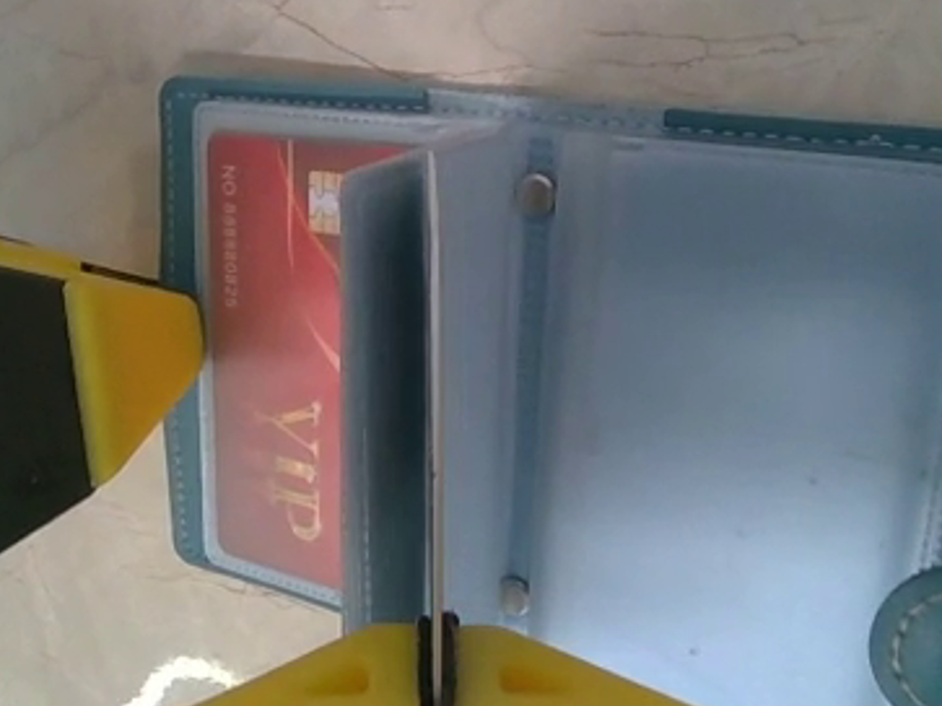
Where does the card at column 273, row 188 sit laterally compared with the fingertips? 2.9 cm left
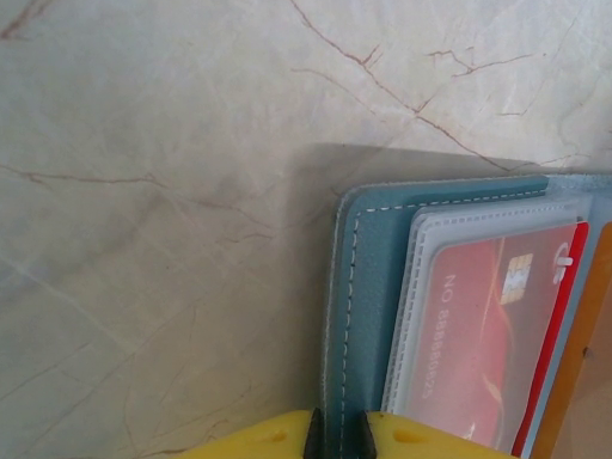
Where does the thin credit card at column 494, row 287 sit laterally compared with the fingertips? 3.1 cm right
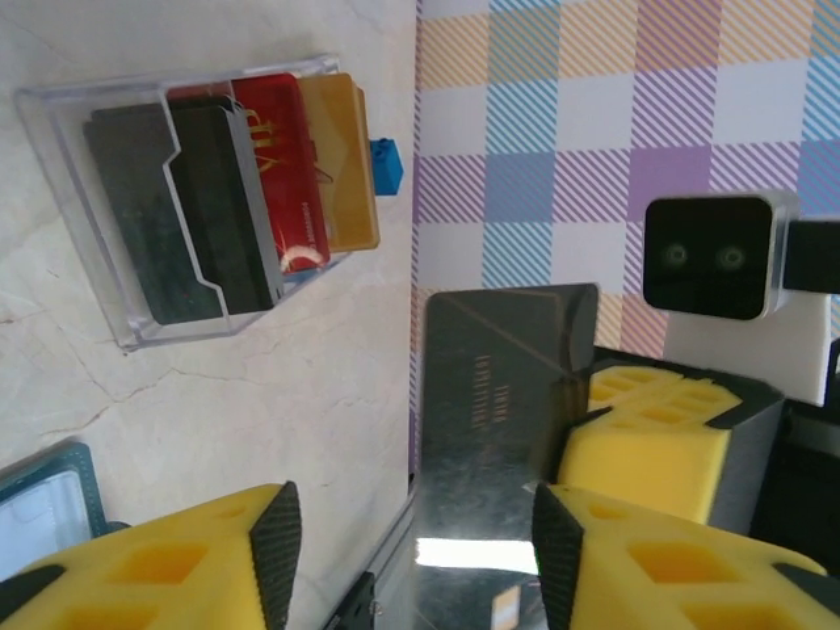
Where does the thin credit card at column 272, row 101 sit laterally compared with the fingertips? 6.1 cm left
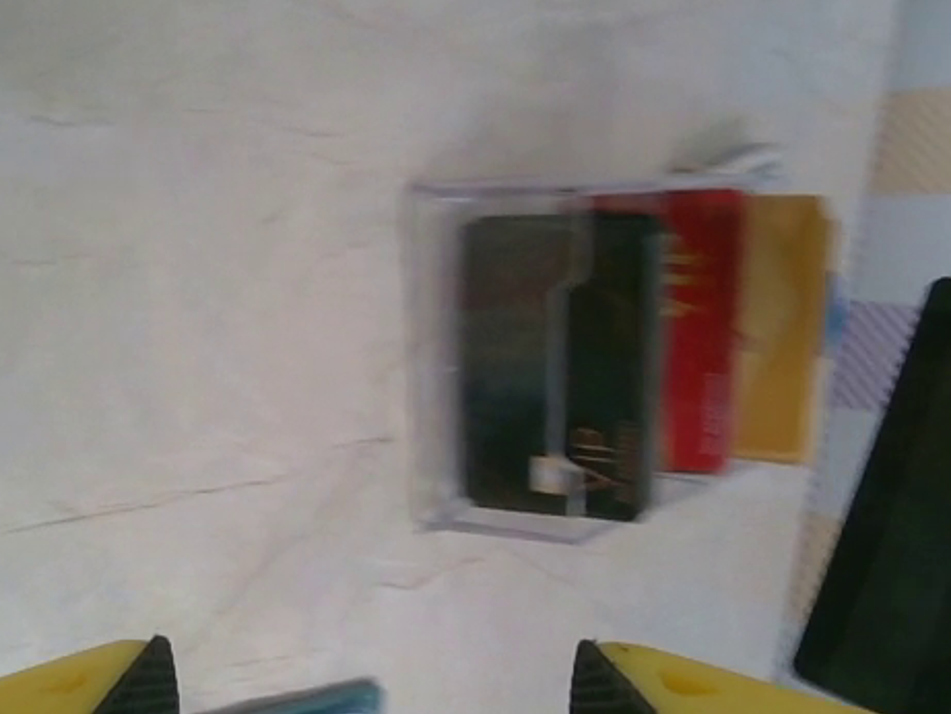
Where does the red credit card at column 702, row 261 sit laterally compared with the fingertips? 10.2 cm right
